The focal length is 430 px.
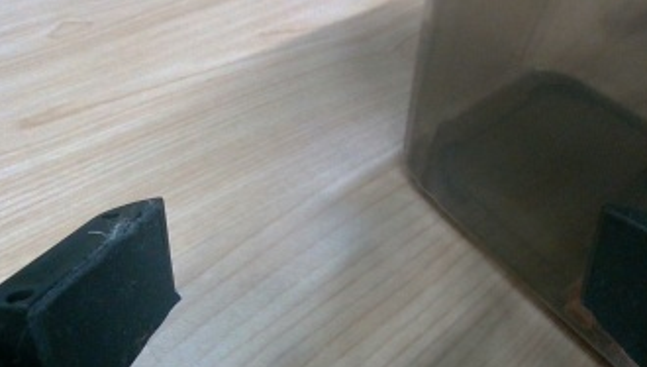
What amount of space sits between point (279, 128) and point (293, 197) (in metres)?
0.040

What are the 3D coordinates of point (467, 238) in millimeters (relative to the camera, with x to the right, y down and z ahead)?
(54, 20, 156)

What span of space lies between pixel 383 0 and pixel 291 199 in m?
0.160

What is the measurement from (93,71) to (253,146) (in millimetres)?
89

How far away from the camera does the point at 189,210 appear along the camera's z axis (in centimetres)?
15.6

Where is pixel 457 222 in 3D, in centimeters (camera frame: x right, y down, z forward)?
(5.1, 1.5, 15.9)

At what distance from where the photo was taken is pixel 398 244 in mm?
150

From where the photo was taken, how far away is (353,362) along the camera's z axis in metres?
0.122

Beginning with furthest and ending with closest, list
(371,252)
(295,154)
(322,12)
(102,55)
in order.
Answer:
(322,12), (102,55), (295,154), (371,252)

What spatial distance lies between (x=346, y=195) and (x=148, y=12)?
159 millimetres

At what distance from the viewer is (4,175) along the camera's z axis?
163mm

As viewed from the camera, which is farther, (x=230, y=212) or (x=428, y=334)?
(x=230, y=212)

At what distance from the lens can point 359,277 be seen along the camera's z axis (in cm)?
13.9

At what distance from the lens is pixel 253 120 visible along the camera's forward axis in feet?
0.618

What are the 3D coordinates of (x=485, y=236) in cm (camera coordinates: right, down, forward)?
(5.9, 1.9, 15.3)

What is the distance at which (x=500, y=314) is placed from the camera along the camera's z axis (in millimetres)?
135

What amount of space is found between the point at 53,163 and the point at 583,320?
198 millimetres

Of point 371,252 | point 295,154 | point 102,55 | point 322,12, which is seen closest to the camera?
point 371,252

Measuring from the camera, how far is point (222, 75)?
0.679 feet

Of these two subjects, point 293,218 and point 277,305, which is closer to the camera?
point 277,305

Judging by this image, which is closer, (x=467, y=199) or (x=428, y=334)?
(x=428, y=334)

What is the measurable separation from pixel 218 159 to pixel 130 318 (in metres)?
0.103

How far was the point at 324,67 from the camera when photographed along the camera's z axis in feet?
0.708
